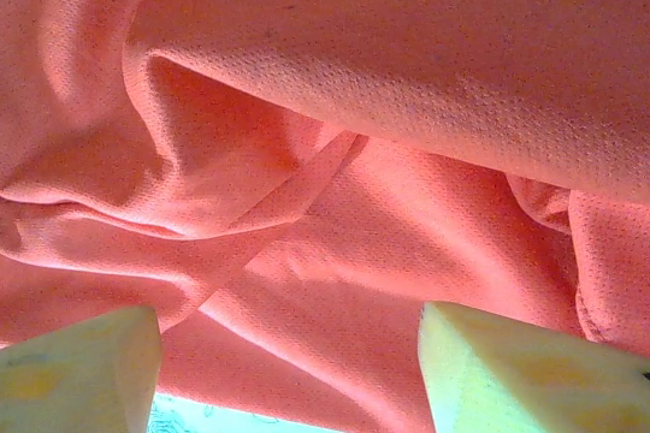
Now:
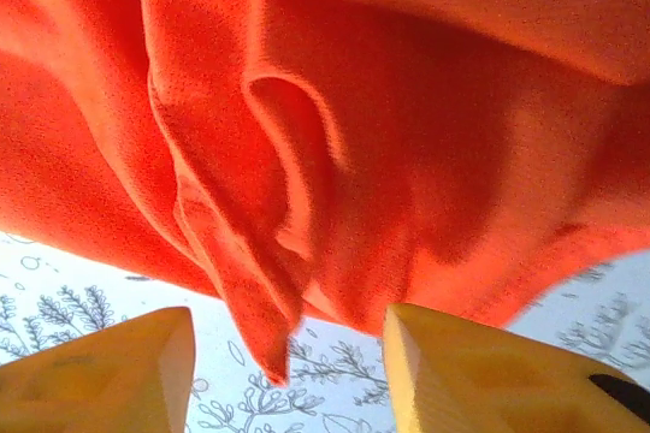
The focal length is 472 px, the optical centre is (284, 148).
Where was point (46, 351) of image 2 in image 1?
on the gripper
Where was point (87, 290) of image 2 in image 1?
out of view
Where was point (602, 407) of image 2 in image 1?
on the gripper
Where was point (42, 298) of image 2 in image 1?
out of view
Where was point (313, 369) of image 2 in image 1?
out of view
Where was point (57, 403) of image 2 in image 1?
on the gripper
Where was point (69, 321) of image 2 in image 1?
out of view
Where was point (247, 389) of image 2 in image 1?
out of view
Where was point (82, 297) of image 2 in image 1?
out of view
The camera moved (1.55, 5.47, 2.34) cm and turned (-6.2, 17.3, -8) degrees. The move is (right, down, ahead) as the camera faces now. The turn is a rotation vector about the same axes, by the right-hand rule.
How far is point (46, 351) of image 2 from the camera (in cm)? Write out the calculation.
Match in image 1: it moves with the camera, so can't triangulate
Depth by eye ≈ 7.2 cm
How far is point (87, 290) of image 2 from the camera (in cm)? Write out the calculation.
Match in image 1: out of view, so can't triangulate
Depth by eye ≈ 18.1 cm
